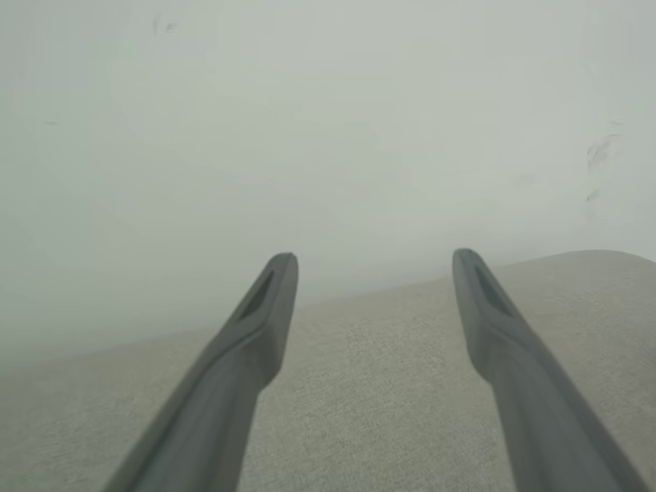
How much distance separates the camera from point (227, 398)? approximately 7.2 centimetres
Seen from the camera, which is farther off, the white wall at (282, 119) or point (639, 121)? point (639, 121)
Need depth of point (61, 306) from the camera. approximately 48.2 centimetres
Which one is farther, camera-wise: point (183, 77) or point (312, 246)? point (312, 246)
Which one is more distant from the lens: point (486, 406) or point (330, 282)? point (330, 282)
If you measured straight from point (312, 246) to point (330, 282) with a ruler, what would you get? approximately 6.8 centimetres
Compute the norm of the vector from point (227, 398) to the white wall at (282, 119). approximately 43.7 centimetres
